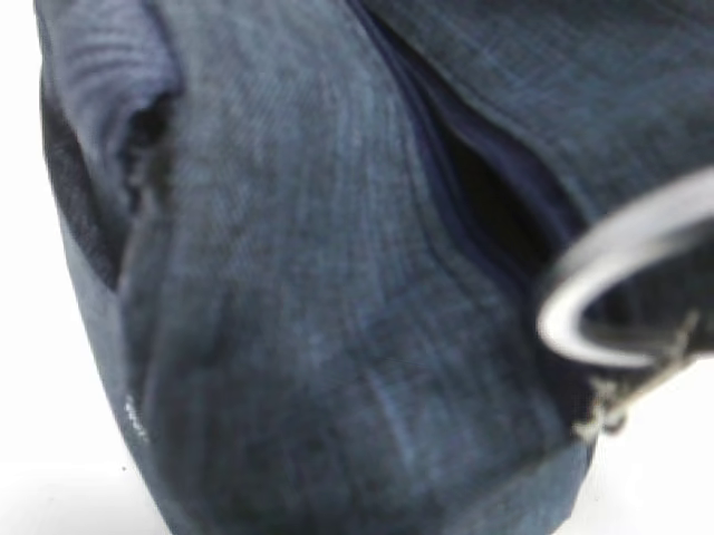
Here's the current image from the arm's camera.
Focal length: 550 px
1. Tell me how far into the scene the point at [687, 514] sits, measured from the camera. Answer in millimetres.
223 mm.
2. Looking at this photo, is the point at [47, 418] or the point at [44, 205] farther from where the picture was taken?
The point at [44, 205].
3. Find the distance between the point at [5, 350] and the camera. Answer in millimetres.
261 mm.
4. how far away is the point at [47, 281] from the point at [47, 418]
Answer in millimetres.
72 mm.
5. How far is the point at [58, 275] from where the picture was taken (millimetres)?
282 mm.
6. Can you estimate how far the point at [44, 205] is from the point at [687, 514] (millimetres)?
346 mm.
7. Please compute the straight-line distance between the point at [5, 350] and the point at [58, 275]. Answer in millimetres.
43 mm.
